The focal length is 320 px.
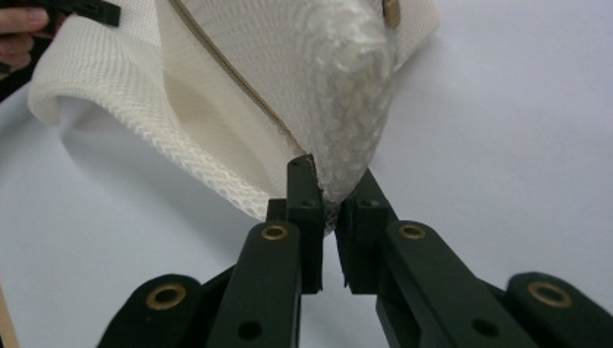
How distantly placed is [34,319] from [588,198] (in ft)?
1.235

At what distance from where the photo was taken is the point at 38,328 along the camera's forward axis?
0.235 metres

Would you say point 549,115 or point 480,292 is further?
point 549,115

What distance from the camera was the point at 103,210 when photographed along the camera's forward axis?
28.0 centimetres

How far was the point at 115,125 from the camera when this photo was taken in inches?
13.55

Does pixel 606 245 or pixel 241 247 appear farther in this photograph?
pixel 241 247

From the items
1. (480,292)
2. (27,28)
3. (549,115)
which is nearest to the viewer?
(480,292)

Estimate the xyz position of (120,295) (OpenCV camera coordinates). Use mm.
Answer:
(-134, 88, 227)

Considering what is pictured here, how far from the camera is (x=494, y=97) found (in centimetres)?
21.5

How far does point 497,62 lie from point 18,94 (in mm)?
618

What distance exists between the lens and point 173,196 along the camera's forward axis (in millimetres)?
262

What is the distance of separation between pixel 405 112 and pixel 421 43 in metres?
0.068

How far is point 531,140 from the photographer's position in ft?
0.633

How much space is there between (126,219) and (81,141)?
15.0cm

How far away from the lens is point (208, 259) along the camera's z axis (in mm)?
220

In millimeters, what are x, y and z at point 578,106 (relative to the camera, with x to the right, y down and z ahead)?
(167, -41, 194)

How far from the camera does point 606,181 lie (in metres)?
0.169

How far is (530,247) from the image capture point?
164 millimetres

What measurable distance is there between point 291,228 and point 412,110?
0.184 metres

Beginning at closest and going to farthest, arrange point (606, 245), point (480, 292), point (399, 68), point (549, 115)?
point (480, 292), point (606, 245), point (549, 115), point (399, 68)

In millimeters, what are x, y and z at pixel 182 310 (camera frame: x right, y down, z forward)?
(-21, 24, 55)

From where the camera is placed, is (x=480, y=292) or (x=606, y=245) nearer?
(x=480, y=292)

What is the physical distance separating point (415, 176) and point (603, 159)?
0.324 ft
